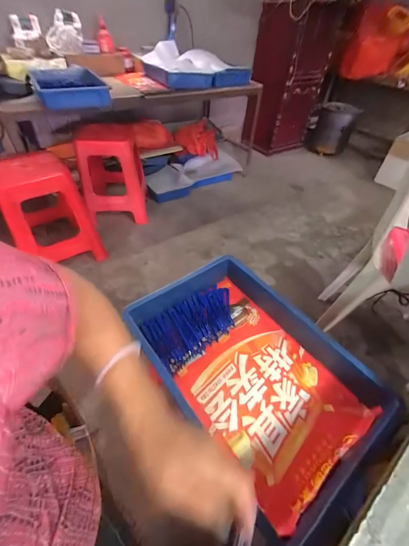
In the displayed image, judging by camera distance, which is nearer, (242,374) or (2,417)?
(2,417)

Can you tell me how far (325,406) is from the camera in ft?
1.516

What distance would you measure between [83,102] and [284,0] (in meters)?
1.901

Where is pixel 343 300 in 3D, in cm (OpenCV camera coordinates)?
(52.4, 10.4, 96.0)

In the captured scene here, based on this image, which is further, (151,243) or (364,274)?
(151,243)

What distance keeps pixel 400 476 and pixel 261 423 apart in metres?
0.209

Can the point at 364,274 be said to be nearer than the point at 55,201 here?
Yes

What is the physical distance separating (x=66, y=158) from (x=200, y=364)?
1.730 metres

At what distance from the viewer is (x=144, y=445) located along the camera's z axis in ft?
0.839

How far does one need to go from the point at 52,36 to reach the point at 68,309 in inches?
70.51

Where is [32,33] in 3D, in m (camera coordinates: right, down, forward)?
(-0.883, -1.227, 1.304)

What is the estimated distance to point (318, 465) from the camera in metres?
0.401

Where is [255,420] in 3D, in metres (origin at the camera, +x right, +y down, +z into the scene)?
(0.088, 0.254, 0.439)

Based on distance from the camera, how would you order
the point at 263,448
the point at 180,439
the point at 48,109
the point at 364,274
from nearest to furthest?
the point at 180,439 → the point at 263,448 → the point at 364,274 → the point at 48,109

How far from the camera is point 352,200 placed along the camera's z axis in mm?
1958

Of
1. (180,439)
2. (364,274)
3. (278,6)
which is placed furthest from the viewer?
(278,6)

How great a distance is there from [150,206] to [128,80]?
77.8 cm

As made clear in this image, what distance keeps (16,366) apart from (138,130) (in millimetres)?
1885

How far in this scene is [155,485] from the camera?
23.5 centimetres

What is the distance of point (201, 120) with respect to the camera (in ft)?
7.244

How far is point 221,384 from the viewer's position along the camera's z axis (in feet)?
1.571

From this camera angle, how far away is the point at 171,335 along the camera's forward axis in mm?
548

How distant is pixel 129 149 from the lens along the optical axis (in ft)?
4.561
